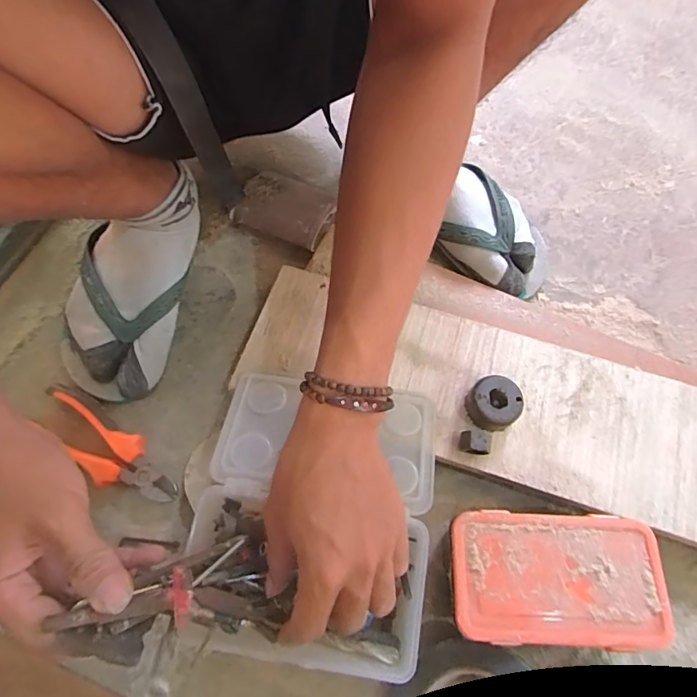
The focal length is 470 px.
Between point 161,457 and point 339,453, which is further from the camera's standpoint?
point 161,457

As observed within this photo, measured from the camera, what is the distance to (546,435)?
1.250 ft

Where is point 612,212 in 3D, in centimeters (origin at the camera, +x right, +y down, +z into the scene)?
(29.5, -15.2, 52.2)

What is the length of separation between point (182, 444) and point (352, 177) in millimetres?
271

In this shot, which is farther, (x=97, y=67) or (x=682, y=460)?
(x=682, y=460)

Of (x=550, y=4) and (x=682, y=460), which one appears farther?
(x=682, y=460)

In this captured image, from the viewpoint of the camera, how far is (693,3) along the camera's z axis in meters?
0.716

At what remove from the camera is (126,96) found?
0.282 metres

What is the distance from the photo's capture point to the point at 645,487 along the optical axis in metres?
0.364

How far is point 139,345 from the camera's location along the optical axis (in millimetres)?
413

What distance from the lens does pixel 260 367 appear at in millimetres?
404

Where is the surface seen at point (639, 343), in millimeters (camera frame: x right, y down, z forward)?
(278, -5, 448)

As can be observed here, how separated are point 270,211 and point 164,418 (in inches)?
9.09

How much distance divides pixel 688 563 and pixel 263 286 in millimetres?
441

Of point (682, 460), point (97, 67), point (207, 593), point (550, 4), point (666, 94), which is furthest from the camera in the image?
point (666, 94)

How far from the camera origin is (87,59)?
0.808 feet

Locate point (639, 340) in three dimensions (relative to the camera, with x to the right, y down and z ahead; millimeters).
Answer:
(283, -8, 454)

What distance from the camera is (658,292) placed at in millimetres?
475

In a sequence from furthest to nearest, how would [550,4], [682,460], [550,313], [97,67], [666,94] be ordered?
[666,94] > [550,313] > [682,460] > [550,4] > [97,67]

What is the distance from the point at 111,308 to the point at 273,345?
14.7 cm

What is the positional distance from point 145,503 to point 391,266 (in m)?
0.297

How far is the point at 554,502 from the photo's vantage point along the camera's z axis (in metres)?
0.397

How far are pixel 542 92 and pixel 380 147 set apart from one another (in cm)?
48.3
